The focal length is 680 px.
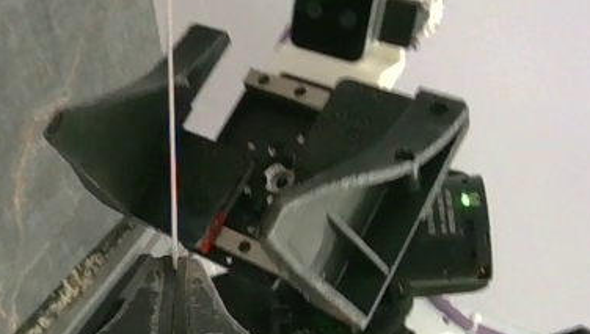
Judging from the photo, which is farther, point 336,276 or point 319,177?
point 336,276

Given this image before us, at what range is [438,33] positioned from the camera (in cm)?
71.2

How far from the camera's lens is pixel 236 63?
2.412 feet

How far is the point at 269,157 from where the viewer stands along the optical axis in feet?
1.05

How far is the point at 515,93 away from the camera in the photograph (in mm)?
729

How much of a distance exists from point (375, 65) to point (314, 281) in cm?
14.0

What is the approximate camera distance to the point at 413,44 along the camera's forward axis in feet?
1.12

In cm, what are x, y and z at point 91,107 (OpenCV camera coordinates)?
(-7.8, -2.3, 25.5)

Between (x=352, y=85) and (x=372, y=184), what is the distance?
2.64 inches

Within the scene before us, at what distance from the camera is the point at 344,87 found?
316 mm

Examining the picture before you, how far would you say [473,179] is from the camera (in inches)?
14.44

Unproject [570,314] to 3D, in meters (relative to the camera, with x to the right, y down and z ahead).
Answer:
(0.303, 0.166, 0.812)

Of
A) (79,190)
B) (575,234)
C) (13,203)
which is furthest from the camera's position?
(575,234)

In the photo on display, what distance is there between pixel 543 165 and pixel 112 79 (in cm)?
45.4

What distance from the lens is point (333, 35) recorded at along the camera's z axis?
1.108ft

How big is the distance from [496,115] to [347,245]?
523mm

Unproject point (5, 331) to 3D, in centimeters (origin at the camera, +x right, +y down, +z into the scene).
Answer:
(-17.4, 9.9, 38.5)

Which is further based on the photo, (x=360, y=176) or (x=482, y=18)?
(x=482, y=18)

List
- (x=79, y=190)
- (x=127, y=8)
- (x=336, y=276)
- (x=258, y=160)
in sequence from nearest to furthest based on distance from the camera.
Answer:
1. (x=336, y=276)
2. (x=258, y=160)
3. (x=79, y=190)
4. (x=127, y=8)

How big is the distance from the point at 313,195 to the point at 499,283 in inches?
25.18

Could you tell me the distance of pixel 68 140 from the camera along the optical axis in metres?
0.25

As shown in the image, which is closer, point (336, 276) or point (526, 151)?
point (336, 276)

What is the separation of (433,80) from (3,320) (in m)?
0.50
